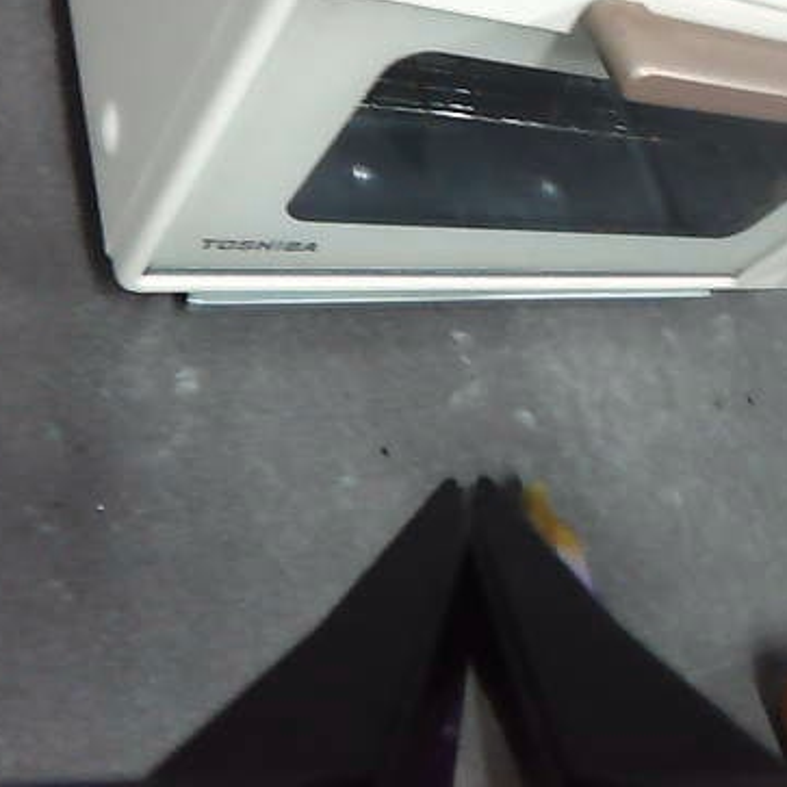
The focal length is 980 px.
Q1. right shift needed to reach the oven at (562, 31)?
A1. yes

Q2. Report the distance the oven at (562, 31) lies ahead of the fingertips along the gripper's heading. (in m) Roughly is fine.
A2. about 0.17 m

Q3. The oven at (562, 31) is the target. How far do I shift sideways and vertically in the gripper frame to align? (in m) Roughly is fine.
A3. right 0.02 m; up 0.04 m

